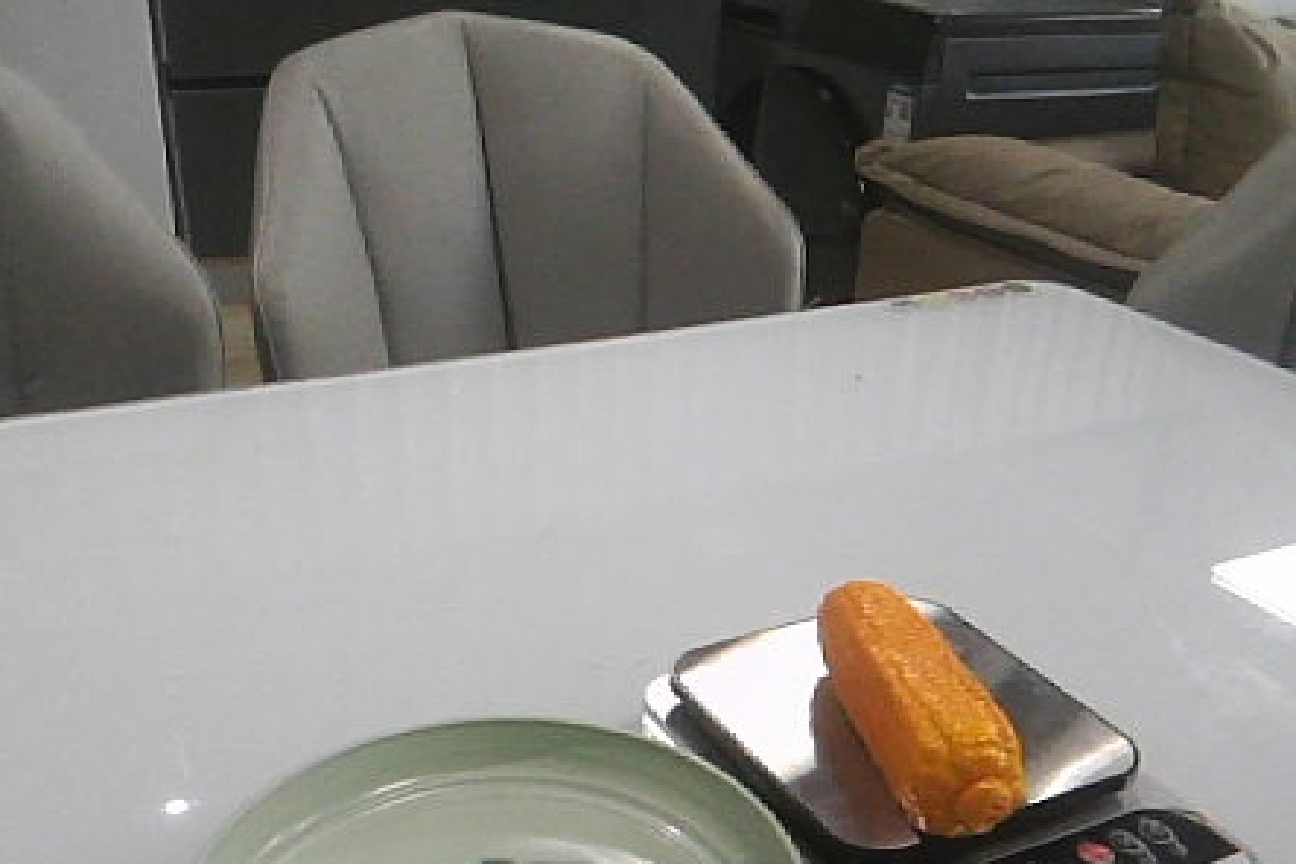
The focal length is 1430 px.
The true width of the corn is 1.7 in.
